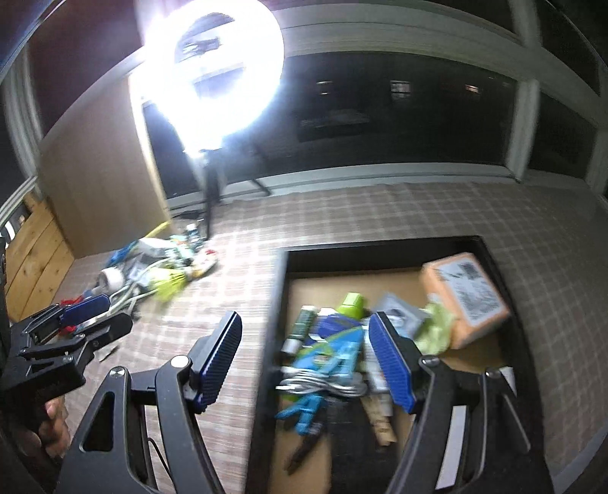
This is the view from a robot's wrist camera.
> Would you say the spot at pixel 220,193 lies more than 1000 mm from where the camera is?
No.
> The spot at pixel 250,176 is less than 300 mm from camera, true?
No.
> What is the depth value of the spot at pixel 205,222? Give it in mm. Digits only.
456
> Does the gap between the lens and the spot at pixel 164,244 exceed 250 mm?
Yes.
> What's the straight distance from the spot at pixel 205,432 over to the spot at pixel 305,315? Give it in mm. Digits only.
208
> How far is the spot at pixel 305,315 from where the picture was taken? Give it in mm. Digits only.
295
